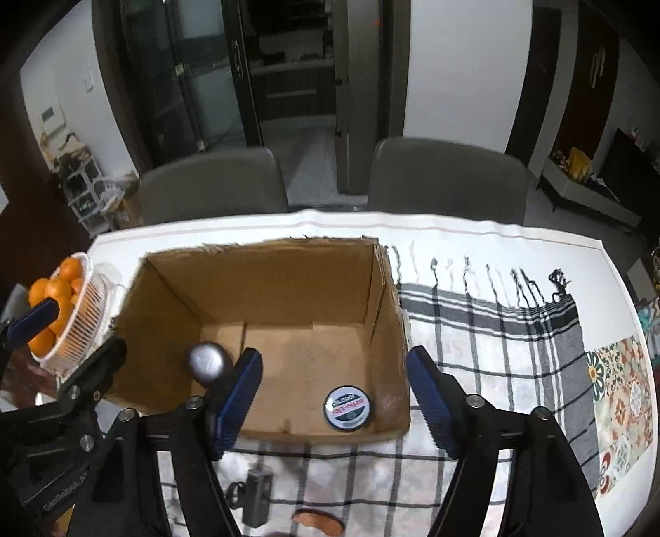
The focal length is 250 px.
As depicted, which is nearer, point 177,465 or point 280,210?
point 177,465

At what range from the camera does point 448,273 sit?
0.36 metres

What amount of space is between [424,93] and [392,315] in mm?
1160

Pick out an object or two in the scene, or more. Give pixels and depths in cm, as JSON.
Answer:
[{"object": "open cardboard box", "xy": [264, 284], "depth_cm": 24.5}, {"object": "black ball-shaped gadget", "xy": [208, 364], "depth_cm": 25.7}]

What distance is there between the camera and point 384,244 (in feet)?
1.31

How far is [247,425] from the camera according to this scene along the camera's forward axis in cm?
24.8

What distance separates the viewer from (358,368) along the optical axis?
11.09 inches

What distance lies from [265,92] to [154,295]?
125.07 inches

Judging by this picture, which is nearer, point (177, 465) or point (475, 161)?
point (177, 465)

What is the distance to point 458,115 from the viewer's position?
2.956ft

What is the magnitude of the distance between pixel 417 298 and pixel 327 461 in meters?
0.24

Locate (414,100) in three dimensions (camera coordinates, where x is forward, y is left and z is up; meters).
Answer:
(0.883, -0.364, 0.823)

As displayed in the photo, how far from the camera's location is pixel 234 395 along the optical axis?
0.08 meters

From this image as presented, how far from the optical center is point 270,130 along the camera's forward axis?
2.53 metres

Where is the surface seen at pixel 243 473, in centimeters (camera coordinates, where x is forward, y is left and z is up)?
(21.5, 10.1, -21.3)

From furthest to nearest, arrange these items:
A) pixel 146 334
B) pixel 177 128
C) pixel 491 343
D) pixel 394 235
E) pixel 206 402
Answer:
1. pixel 177 128
2. pixel 394 235
3. pixel 491 343
4. pixel 146 334
5. pixel 206 402

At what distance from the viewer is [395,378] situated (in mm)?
157

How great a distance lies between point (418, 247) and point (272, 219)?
26.3cm
